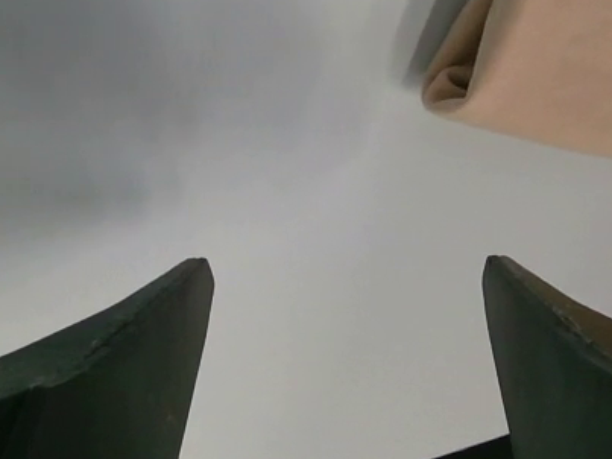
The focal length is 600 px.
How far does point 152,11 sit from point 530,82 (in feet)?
0.39

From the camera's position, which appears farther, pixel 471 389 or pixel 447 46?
pixel 471 389

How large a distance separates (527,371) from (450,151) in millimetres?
112

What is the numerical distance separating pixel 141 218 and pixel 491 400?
0.27 meters

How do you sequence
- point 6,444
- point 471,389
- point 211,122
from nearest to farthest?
point 6,444
point 211,122
point 471,389

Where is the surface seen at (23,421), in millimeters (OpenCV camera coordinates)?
(-31, 21, 69)

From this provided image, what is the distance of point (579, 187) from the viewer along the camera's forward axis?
269mm

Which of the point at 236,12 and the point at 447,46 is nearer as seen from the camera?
the point at 236,12

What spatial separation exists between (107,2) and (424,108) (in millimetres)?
104

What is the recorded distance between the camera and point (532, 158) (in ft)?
0.78

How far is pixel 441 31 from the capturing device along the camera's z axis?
178mm

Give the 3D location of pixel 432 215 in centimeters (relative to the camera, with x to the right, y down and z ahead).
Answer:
(4.8, -0.6, 22.5)

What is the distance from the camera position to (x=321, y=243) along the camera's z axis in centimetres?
20.3

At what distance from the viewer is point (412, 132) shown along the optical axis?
0.641ft

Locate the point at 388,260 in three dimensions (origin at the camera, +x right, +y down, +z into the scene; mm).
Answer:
(31, 12, 227)

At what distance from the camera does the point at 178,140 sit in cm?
15.6

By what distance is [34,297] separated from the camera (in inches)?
6.38

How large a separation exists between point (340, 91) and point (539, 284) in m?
0.08

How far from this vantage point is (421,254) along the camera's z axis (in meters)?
0.23

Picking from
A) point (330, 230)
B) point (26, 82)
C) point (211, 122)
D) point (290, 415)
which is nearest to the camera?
point (26, 82)

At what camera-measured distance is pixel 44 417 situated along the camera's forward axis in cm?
7.3

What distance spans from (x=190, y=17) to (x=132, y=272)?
0.242ft

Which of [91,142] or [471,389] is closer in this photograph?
[91,142]
